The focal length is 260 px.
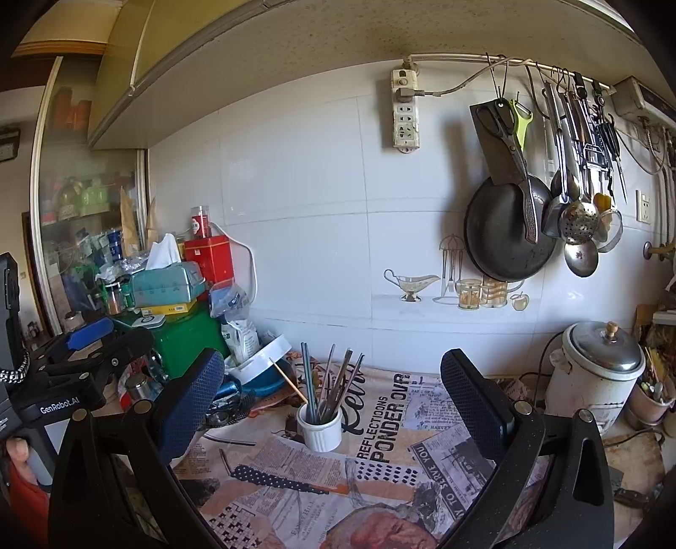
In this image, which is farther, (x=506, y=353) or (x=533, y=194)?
(x=506, y=353)

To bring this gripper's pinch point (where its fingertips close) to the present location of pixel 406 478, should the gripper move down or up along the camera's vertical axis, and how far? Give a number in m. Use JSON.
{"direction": "down", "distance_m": 0.350}

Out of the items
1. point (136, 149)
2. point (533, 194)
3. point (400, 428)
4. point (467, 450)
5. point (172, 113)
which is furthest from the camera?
point (136, 149)

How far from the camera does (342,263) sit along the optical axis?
25.60 inches

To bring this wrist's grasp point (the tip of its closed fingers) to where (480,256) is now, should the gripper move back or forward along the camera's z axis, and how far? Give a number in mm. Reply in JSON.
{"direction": "forward", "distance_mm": 347}

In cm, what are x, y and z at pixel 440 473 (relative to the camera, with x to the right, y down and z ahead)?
(21.6, 38.3, 37.4)

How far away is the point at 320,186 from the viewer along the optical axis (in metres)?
0.613

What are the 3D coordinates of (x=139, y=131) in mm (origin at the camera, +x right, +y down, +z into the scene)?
(-642, -497, 593)

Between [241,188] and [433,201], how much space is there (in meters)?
0.520

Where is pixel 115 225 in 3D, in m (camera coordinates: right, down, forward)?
(-0.871, -0.217, 0.777)

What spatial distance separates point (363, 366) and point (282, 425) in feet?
0.919

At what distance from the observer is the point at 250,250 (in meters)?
0.740

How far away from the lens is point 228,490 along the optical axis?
0.361 metres

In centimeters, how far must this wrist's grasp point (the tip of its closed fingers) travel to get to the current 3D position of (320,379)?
65.6

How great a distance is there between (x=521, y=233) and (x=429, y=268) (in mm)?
233

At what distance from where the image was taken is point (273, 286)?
74.5cm

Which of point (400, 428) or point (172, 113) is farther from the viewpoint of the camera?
point (172, 113)

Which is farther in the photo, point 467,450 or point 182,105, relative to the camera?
point 182,105

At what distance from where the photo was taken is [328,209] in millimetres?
624

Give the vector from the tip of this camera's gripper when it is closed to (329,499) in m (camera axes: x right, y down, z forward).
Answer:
(-0.003, 0.370, 0.224)

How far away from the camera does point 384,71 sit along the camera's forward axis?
0.469 m

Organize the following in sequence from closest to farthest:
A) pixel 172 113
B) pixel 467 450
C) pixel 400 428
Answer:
pixel 467 450
pixel 400 428
pixel 172 113

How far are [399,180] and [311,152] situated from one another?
23.1 centimetres

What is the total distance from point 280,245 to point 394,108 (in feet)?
1.487

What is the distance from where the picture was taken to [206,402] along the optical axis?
0.089 meters

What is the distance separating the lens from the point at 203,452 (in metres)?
0.454

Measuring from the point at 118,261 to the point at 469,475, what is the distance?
45.71 inches
